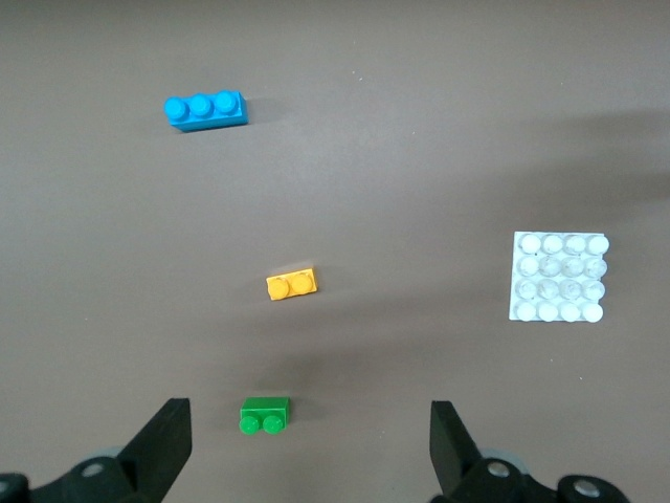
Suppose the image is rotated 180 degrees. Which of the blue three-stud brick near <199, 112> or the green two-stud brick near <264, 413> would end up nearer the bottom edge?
the blue three-stud brick
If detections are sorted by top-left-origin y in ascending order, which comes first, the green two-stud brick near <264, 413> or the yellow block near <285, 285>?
the yellow block
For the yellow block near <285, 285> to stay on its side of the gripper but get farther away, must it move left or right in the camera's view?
left
